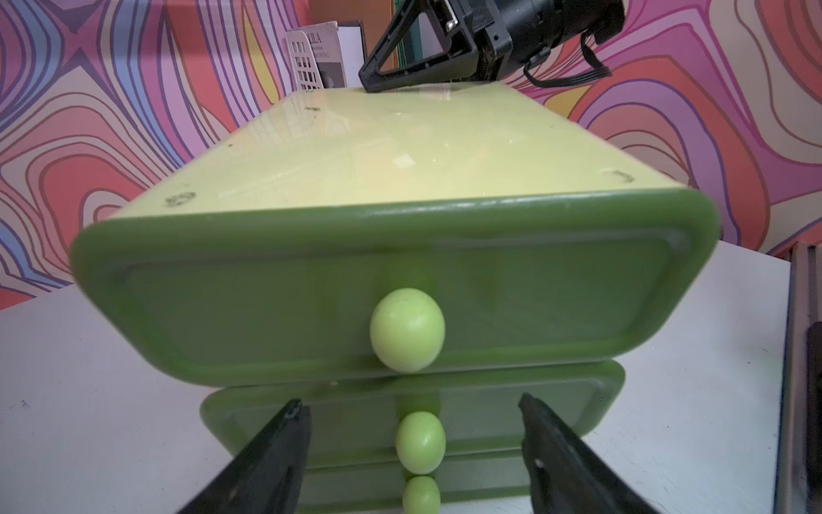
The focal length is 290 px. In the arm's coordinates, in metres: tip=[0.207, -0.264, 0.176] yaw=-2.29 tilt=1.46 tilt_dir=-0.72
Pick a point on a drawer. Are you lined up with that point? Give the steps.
Drawer: pixel (358, 411)
Going straight down, the gripper lands at: (412, 415)
Error right in the picture ≈ -0.024 m
Error up in the picture ≈ 0.020 m
Picture right, in the arm's axes = (cos(yaw), sin(yaw)) = (cos(-2.29), sin(-2.29)) = (-0.659, -0.752)
Picture up, in the arm's axes = (-sin(yaw), cos(yaw)) = (0.752, -0.659)
Move = error right × picture right + error up × picture up = -0.024 × (-0.659, -0.752) + 0.020 × (0.752, -0.659) = (0.031, 0.005) m
Goal = tip + move = (0.207, -0.264) + (0.031, 0.005) = (0.238, -0.259) m
Length of the move = √(0.031² + 0.005²) = 0.031 m
Lined up (within 0.02 m)? 0.031 ≥ 0.02, so no
